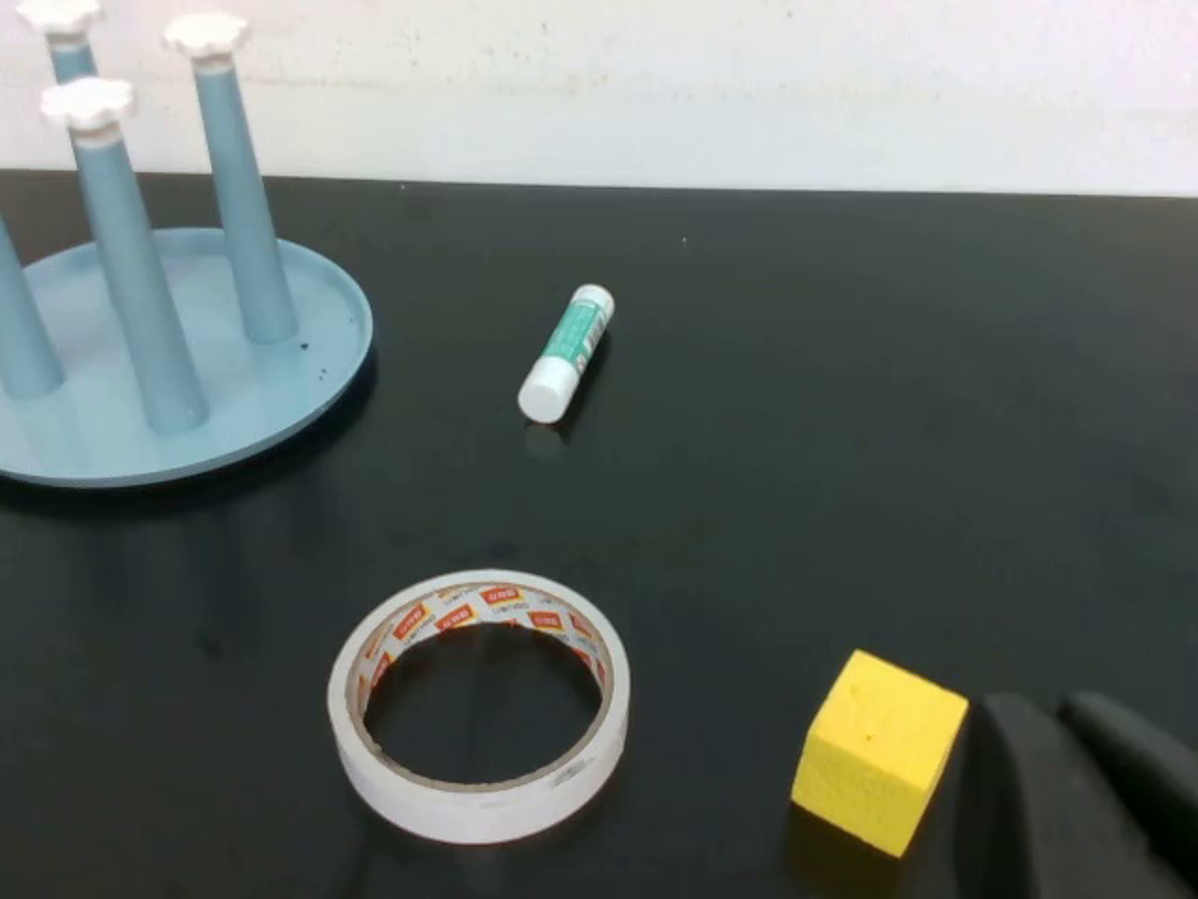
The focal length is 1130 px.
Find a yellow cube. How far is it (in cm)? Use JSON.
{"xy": [876, 753], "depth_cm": 31.0}
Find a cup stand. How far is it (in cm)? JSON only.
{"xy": [173, 403], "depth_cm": 46.4}
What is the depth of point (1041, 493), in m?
0.446
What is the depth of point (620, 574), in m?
0.408
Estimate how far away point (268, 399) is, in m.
0.481
